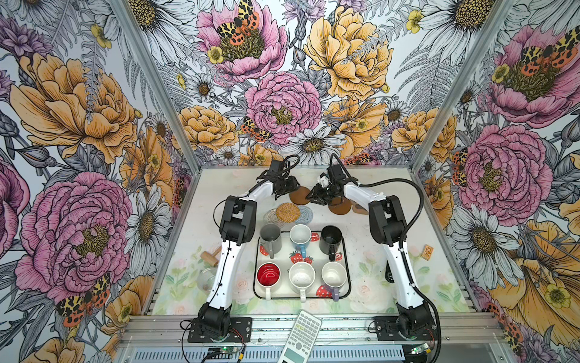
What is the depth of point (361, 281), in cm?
84.8
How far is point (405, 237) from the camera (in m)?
0.67
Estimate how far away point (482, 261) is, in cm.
83.3
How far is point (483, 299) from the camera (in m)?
0.83
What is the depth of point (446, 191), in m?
1.04
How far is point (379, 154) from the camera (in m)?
1.24
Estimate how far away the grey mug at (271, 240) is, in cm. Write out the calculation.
Edges: (271, 223), (271, 258)
Actual span: about 13.0 cm
Span in pixels = 258 - 223 = 35 px
Focal length: about 230 px
Distance from the camera = focal length * actual span / span in pixels = 230 * 13.0 / 35 = 85.4 cm
